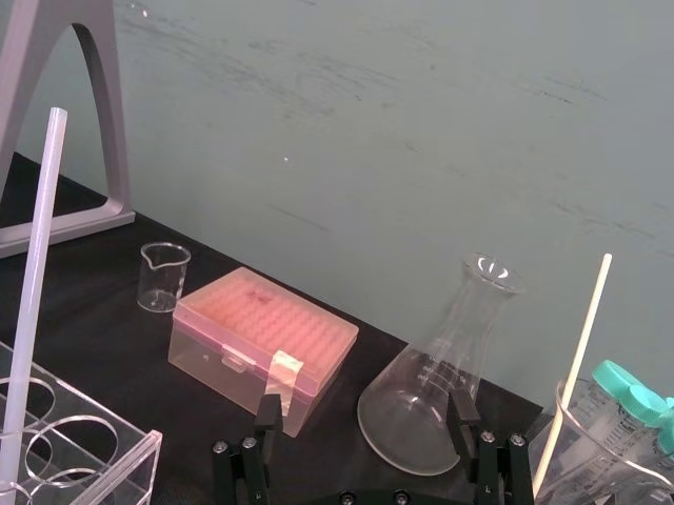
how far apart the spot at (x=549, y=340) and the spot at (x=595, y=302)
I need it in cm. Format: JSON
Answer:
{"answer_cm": 39.8}
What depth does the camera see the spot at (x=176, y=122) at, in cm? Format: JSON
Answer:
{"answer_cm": 74.3}
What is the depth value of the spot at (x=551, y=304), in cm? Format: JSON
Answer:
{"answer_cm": 62.8}
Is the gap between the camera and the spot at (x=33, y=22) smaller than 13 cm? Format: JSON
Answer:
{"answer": false}
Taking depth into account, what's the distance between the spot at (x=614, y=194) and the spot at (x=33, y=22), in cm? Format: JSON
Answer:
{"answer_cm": 64.9}
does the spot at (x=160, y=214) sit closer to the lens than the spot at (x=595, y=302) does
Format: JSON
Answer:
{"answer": false}
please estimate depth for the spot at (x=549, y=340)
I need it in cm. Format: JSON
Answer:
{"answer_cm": 64.5}
